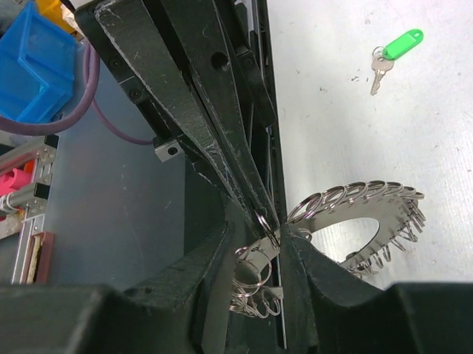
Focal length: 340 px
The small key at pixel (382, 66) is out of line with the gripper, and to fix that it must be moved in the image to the left.
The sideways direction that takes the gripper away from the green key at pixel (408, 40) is left.
